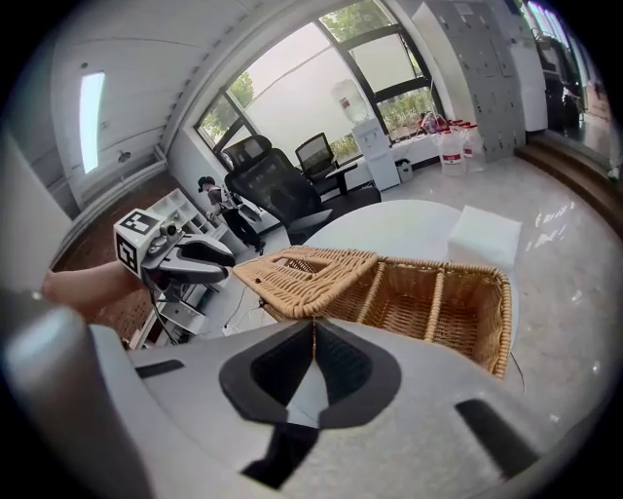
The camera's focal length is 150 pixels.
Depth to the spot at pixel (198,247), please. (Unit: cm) Approx. 21.3 cm.
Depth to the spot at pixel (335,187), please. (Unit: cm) Approx. 154.6 cm.
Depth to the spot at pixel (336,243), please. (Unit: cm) Approx. 41.2 cm.
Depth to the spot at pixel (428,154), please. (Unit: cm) Approx. 145.8 cm.
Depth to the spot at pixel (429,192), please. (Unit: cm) Approx. 125.5 cm.
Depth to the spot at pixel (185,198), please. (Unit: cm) Approx. 238.9 cm.
